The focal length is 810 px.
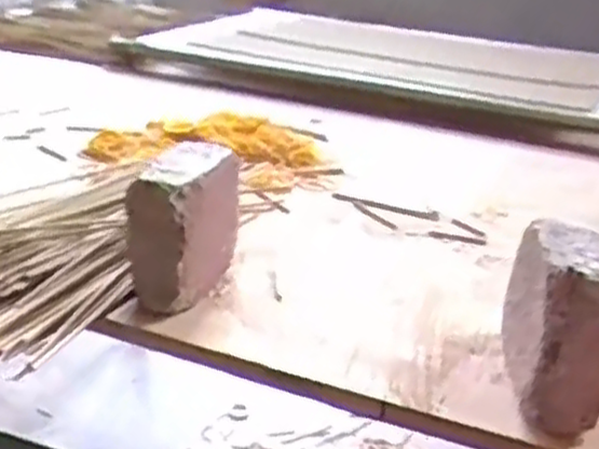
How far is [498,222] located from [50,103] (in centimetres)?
60.3

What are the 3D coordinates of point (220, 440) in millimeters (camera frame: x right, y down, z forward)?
(-160, 440, 1642)

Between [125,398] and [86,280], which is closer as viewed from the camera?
[86,280]

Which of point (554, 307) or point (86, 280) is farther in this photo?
point (86, 280)

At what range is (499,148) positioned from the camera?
100.2cm

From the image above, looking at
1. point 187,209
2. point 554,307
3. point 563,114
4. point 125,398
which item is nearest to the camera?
point 554,307

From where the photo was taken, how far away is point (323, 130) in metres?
1.103

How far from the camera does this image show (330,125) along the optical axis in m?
1.095

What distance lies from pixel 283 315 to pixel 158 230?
11.2 cm

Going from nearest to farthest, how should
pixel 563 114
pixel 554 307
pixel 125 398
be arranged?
pixel 554 307 < pixel 563 114 < pixel 125 398

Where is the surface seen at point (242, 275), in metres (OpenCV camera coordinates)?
(-0.045, 0.040, 0.634)

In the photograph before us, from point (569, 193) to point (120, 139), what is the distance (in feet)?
1.687

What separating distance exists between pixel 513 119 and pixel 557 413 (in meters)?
0.750

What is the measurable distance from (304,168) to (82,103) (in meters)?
0.354

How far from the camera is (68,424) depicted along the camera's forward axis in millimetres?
1703

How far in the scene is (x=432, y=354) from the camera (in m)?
0.544

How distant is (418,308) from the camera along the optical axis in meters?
0.614

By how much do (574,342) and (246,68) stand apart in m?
0.913

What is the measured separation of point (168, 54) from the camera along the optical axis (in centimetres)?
129.1

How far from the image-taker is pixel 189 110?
1.094m

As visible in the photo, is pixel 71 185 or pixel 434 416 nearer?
pixel 434 416

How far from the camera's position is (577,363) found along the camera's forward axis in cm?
45.9

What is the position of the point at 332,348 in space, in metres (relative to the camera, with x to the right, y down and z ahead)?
(0.023, 0.084, 0.553)
